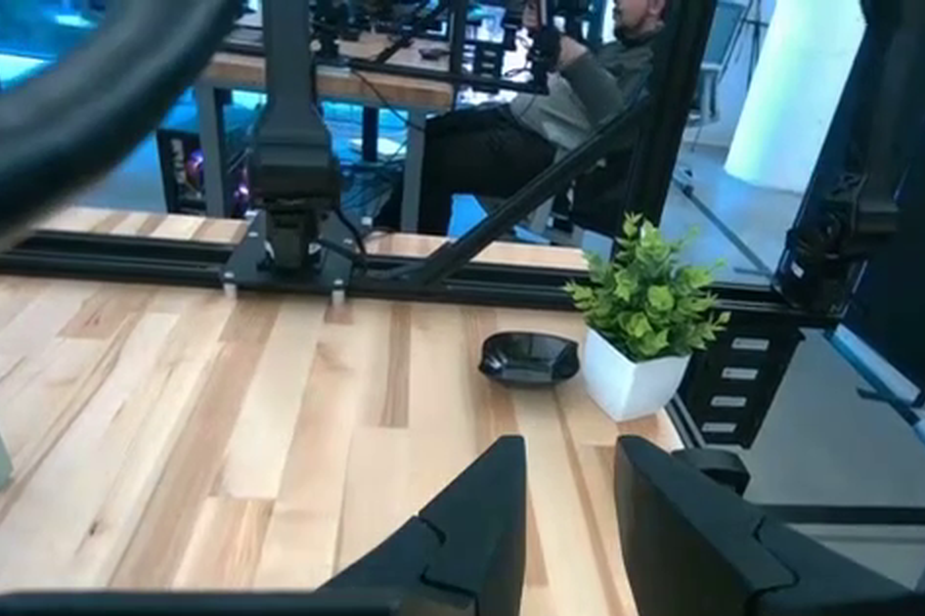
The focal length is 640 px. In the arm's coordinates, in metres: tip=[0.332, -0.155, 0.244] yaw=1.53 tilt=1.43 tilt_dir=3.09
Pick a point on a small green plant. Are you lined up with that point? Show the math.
Small green plant: at (652, 294)
Spot straight below the gripper: below the image
Gap right in the image ≈ 0.102 m
Gap up in the image ≈ 0.359 m
Image right, in the arm's axes = (cos(yaw), sin(yaw)) = (cos(1.53), sin(1.53)) = (0.041, 0.999)
Image up, in the arm's axes = (-sin(yaw), cos(yaw)) = (-0.999, 0.041)
Move = gap right * image right + gap up * image up = 0.102 * (0.041, 0.999) + 0.359 * (-0.999, 0.041) = (-0.354, 0.117) m
Target = tip + move = (0.332, -0.155) + (-0.354, 0.117) = (-0.022, -0.038) m
Distance to move = sqrt((-0.354)^2 + 0.117^2) = 0.373 m
Lined up (within 0.02 m)? 0.373 >= 0.02, so no
